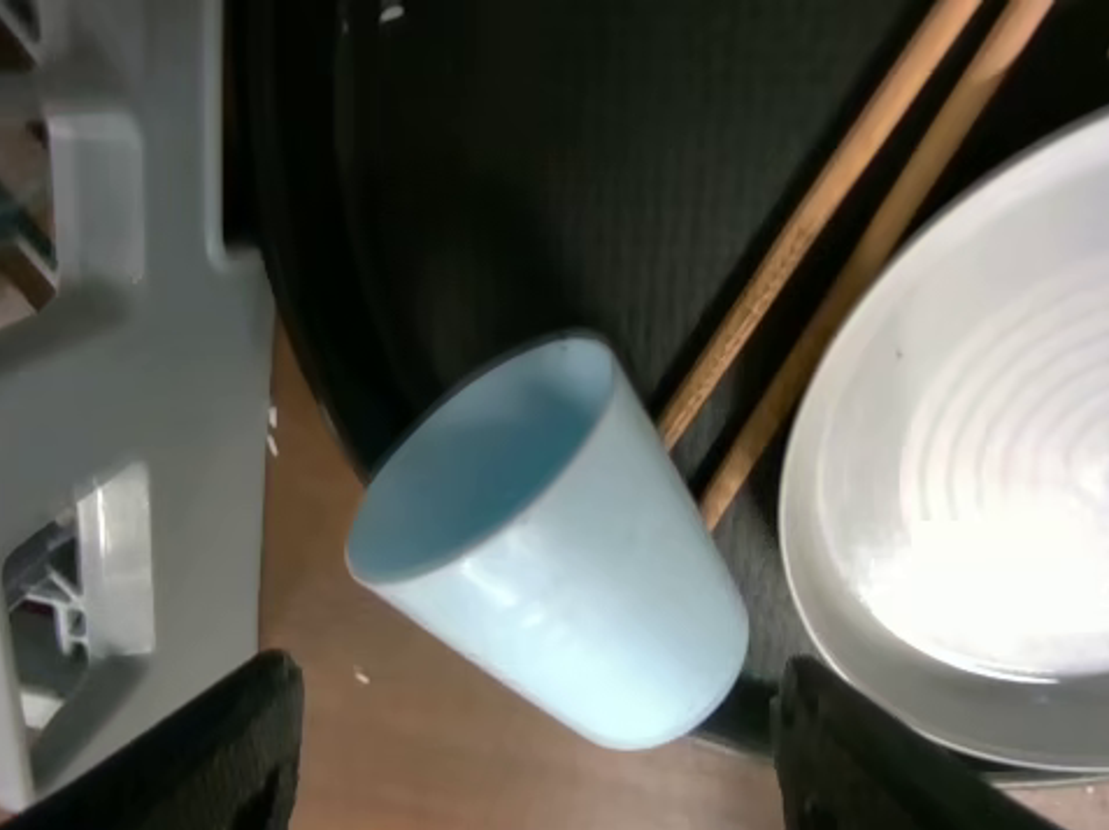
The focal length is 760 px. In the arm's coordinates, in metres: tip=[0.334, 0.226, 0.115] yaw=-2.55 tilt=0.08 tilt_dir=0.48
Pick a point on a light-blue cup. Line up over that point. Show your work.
Light-blue cup: at (552, 547)
Spot straight below the gripper: (554, 498)
Error right in the image ≈ 0.001 m
Error up in the image ≈ -0.010 m
Image right, in the arm's axes = (cos(yaw), sin(yaw)) = (cos(-2.55), sin(-2.55)) = (-0.830, -0.558)
Image up, in the arm's axes = (-sin(yaw), cos(yaw)) = (0.558, -0.830)
Move = error right × image right + error up × image up = 0.001 × (-0.830, -0.558) + (-0.010) × (0.558, -0.830) = (-0.006, 0.008) m
New position = tip + move = (0.334, 0.226) + (-0.006, 0.008) = (0.328, 0.234) m
Distance to move = √((-0.006)² + 0.008²) = 0.010 m
Already lined up (within 0.02 m)? 0.010 < 0.02, so yes
